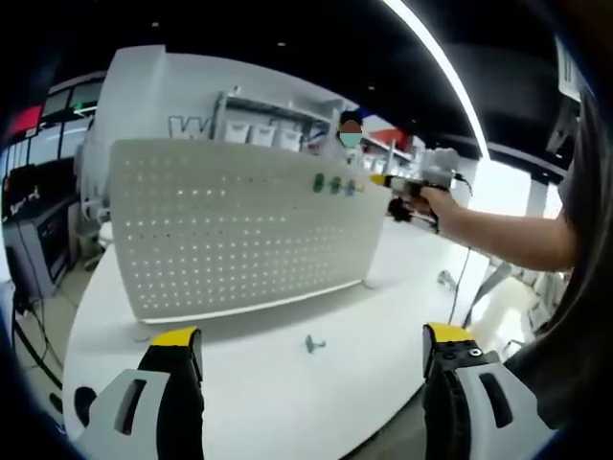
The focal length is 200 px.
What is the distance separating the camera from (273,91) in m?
2.417

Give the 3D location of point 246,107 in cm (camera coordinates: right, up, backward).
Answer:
(-79.2, 158.9, -212.5)

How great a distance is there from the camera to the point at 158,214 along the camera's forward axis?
0.905ft

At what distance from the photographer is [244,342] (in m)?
0.361

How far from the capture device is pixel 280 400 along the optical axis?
0.252m

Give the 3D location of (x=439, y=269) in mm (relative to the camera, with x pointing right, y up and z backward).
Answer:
(684, -188, -909)

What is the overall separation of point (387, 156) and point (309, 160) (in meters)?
3.698

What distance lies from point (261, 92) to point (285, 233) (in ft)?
9.296

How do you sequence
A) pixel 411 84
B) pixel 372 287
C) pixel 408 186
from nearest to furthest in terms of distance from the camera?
pixel 408 186 → pixel 372 287 → pixel 411 84

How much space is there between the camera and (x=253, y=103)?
194.2 cm

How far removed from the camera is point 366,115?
3606 millimetres

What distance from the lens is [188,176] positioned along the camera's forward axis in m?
0.286

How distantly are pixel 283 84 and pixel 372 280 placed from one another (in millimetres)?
3041

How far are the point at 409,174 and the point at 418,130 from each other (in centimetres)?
115.5

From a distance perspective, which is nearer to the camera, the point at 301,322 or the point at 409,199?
the point at 409,199

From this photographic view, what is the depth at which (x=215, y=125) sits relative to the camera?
1739mm

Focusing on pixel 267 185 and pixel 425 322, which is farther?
pixel 425 322
